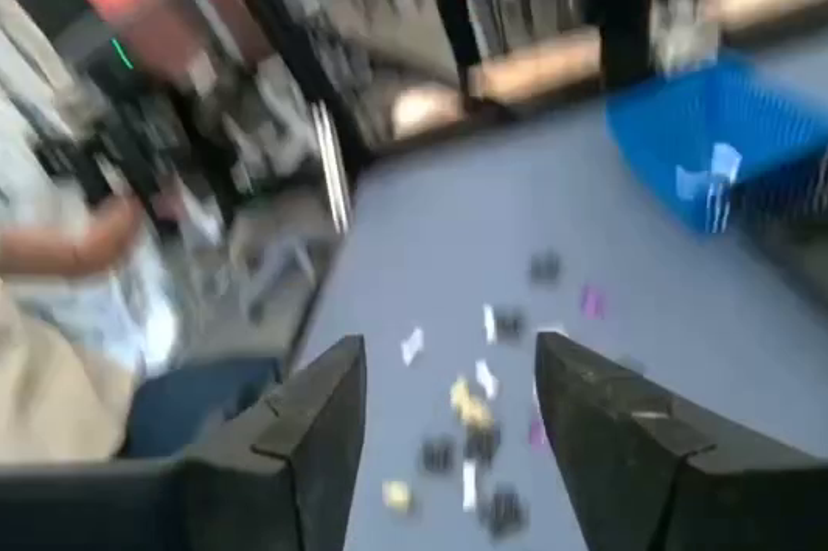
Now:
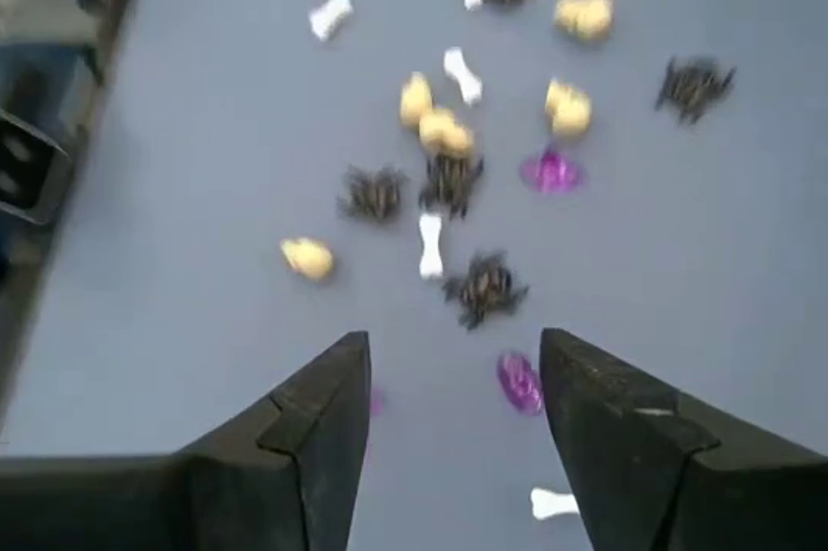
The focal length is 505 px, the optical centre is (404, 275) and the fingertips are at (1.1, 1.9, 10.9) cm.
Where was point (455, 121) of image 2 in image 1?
[483, 406]
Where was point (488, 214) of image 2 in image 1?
[504, 464]
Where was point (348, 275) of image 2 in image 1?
[421, 509]
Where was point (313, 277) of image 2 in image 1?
[400, 508]
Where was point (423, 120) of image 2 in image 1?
[463, 405]
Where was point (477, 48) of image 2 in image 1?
[495, 362]
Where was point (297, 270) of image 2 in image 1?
[391, 504]
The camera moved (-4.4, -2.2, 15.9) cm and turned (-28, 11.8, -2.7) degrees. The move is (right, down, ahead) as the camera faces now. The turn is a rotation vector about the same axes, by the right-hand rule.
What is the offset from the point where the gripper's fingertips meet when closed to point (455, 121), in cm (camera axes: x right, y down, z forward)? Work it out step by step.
Same point in image 1: (483, 406)
Lens distortion: small
With the camera's turn undone = (483, 406) rotated by (28, -11.8, 2.7) degrees = (376, 154)
Parallax in x = 376 - 455 = -79 px
Pixels from centre = 376 - 404 = -28 px
Depth = (focal length * move right - pixels from centre * move ahead) / parallax = (505 * (-4.4) - (-28) * 15.9) / (-79) = (-2222 - (-445.2)) / (-79) = -1776.8 / (-79) = 22.5 cm
Right of the camera = (x - centre x) * depth / focal length = (455 - 404) * 22.5 / 505 = 2.3 cm
Down from the camera = (y - centre y) * depth / focal length = (121 - 275) * 22.5 / 505 = -6.9 cm
From the fingertips = (right, down, depth) - fingertips = (2.3, -6.9, 22.5) - (1.1, 1.9, 10.9) = (1.2, -8.8, 11.6) cm
Would closing now pinch that exact spot? no
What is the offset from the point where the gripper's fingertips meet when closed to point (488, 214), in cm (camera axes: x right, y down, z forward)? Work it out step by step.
Same point in image 1: (504, 464)
Lens distortion: small
With the camera's turn undone = (504, 464) rotated by (28, -11.8, 2.7) degrees = (392, 209)
Parallax in x = 392 - 488 = -96 px
Pixels from centre = 392 - 404 = -12 px
Depth = (focal length * move right - pixels from centre * move ahead) / parallax = (505 * (-4.4) - (-12) * 15.9) / (-96) = (-2222 - (-190.8)) / (-96) = -2031.2 / (-96) = 21.2 cm
Right of the camera = (x - centre x) * depth / focal length = (488 - 404) * 21.2 / 505 = 3.5 cm
Down from the camera = (y - centre y) * depth / focal length = (214 - 275) * 21.2 / 505 = -2.6 cm
From the fingertips = (right, down, depth) - fingertips = (3.5, -2.6, 21.2) - (1.1, 1.9, 10.9) = (2.4, -4.5, 10.3) cm
Would closing now pinch that exact spot? no
